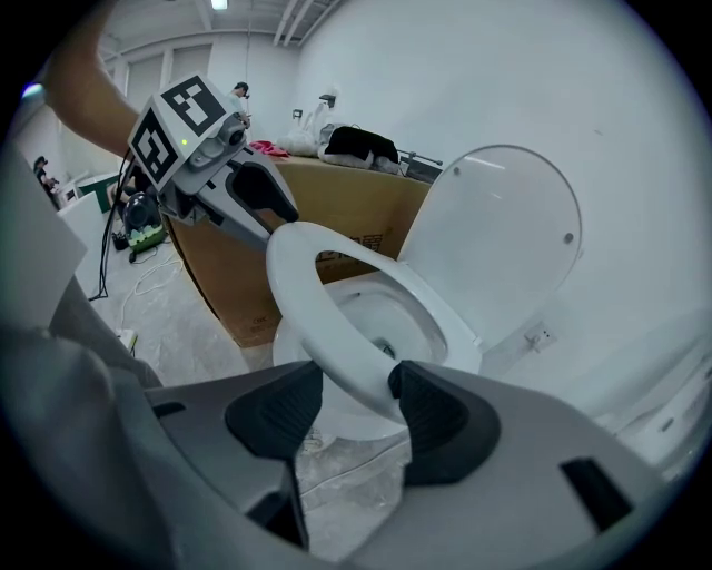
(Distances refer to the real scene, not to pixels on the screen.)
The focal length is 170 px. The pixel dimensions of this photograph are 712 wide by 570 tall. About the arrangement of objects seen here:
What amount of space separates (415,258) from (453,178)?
0.235m

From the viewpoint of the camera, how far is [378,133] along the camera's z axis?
30.52 inches

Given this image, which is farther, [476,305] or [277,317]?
[277,317]

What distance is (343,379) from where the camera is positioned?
8.8cm

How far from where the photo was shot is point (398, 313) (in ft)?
1.668

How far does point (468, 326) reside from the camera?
36.7cm

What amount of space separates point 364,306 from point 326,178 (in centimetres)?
36.6

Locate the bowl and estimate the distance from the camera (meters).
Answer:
(374,301), 0.507 meters

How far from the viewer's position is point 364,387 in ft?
0.287

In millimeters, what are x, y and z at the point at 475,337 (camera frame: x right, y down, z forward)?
(279, 136, 349)

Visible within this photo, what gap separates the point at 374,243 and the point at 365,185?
20.9 cm

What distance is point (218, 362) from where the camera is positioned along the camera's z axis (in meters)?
0.534

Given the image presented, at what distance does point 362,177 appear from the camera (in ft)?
1.254

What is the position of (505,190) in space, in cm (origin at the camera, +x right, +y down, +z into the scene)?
(29.3, -18.3, 25.1)

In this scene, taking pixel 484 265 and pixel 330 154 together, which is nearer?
pixel 484 265

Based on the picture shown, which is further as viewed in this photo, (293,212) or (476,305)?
(476,305)

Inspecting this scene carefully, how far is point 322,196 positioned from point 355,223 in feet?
0.442

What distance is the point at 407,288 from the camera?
43.3 centimetres
